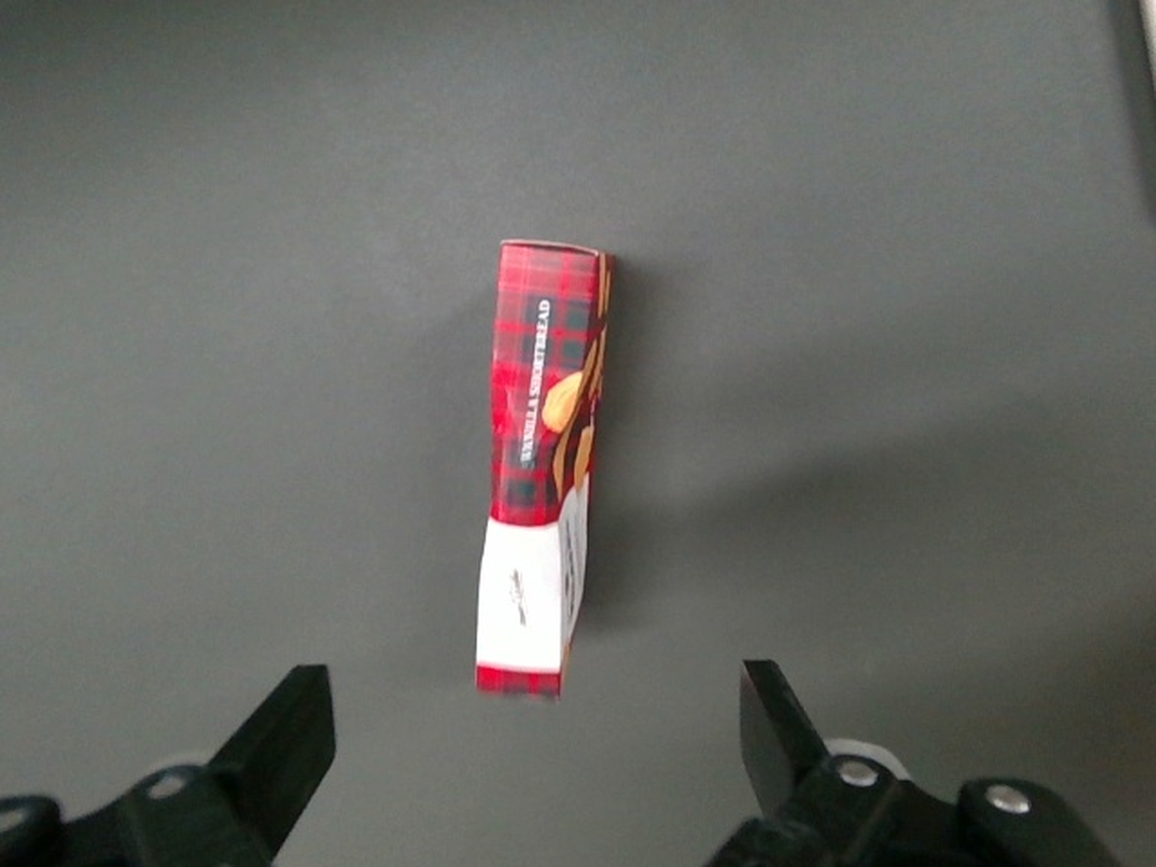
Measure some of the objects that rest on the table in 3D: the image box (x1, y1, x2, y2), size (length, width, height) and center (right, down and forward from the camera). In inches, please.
red shortbread box: [477, 240, 611, 697]; [7.9, 1.7, 4.2]; [-0.5, 0.5, 13.9] in

